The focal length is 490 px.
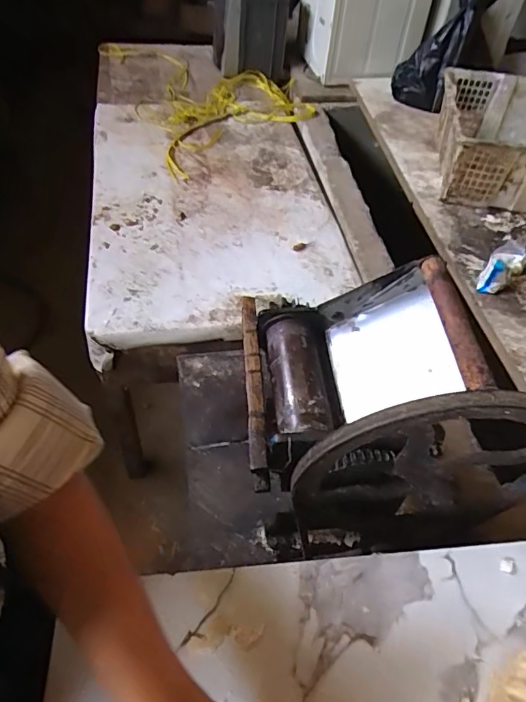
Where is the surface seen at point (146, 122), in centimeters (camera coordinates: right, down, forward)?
(-32.4, -63.6, 136.0)

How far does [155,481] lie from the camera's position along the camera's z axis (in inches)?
50.78

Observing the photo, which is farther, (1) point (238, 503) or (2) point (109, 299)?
(2) point (109, 299)

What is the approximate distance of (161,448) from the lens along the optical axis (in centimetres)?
132.3

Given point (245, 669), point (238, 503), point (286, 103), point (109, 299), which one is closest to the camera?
point (245, 669)

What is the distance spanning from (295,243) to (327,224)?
11.7 cm

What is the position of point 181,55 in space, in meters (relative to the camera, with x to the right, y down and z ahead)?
(-0.276, -0.998, 1.650)

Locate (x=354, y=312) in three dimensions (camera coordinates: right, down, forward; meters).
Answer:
(0.107, -0.045, 0.569)

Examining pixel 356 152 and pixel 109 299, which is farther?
pixel 356 152

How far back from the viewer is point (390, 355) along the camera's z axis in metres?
0.963

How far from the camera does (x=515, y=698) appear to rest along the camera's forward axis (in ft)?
1.054

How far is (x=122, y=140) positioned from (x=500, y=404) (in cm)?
123.1

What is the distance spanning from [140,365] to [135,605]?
0.667 m

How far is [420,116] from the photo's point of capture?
4.447 feet

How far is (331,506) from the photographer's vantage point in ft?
1.660

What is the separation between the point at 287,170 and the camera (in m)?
1.259

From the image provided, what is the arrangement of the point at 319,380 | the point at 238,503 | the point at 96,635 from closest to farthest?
1. the point at 96,635
2. the point at 319,380
3. the point at 238,503

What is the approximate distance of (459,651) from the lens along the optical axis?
1.214 ft

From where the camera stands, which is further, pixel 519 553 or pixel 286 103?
pixel 286 103

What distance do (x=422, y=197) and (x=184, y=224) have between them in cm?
55.7

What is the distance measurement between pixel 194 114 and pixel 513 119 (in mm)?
848

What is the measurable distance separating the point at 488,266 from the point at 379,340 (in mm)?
248

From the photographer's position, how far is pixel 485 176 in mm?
1065
